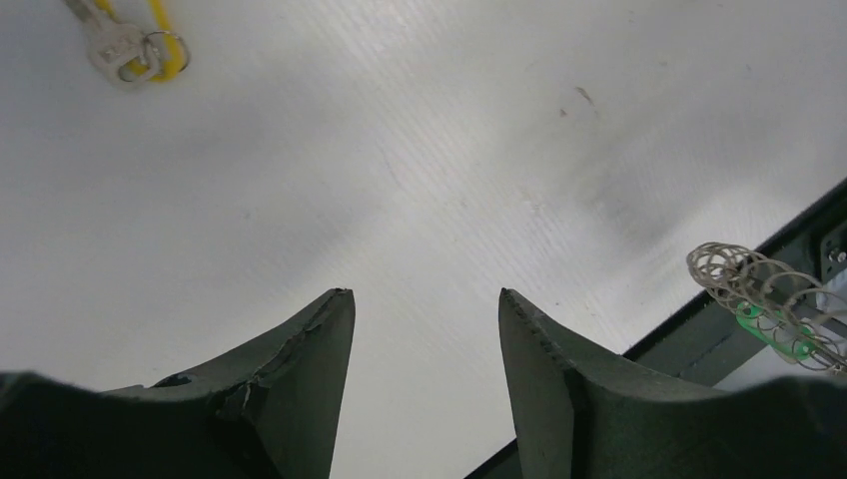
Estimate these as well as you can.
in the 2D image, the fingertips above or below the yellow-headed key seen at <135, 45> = below
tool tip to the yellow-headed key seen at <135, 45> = 15.7 cm
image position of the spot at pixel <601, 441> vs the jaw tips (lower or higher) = lower
